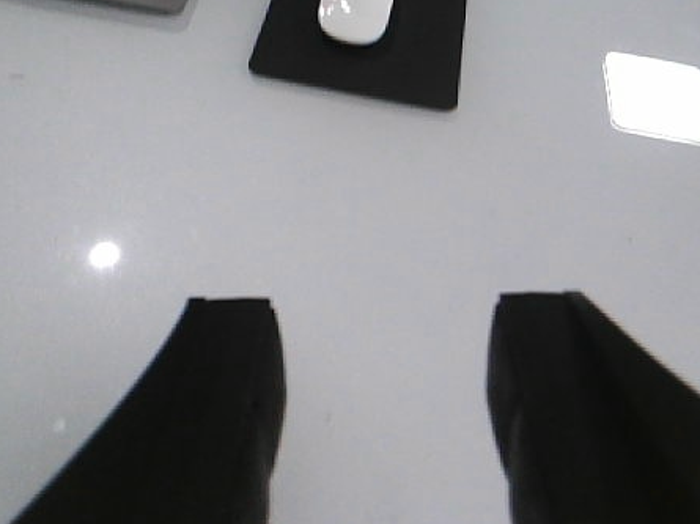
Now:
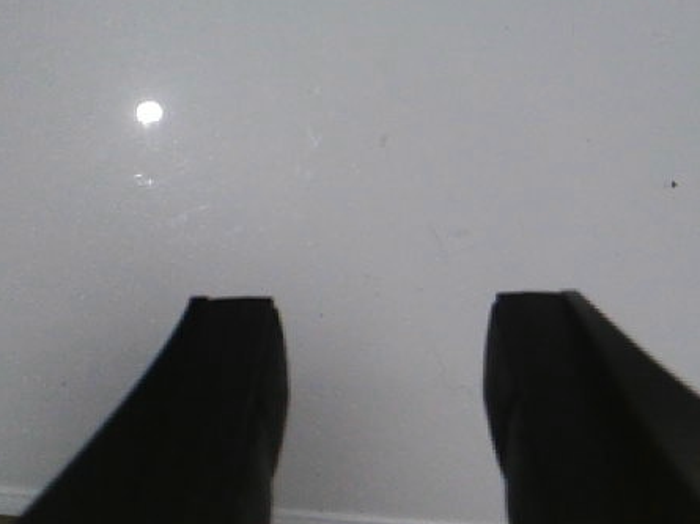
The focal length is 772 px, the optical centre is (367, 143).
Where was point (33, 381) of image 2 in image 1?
out of view
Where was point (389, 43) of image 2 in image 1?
[339, 321]
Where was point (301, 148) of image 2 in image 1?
hidden
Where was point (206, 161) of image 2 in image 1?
hidden
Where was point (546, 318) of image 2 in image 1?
on the gripper
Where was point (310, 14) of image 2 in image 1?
[269, 288]
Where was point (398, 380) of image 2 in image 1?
out of view
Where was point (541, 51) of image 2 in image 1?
[478, 336]
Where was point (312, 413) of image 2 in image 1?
out of view
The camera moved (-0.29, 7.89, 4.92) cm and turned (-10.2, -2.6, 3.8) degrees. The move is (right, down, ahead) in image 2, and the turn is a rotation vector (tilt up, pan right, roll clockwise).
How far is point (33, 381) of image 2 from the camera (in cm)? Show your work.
Same point in image 1: out of view, so can't triangulate
Estimated depth ≈ 33.0 cm
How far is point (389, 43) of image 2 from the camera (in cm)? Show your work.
Same point in image 1: (339, 321)
Lens distortion: small
Without the rotation = (339, 321) rotated by (10.2, 2.6, -3.8) degrees = (381, 181)
Disparity in y = 181 - 43 = 138 px
Pixels from centre = 181 - 143 = 38 px
Depth = (focal length * move down - pixels from centre * move ahead) / disparity = (772 * 7.89 - 38 * 4.92) / 138 = (6091.08 - 186.96) / 138 = 5904.12 / 138 = 42.8 cm
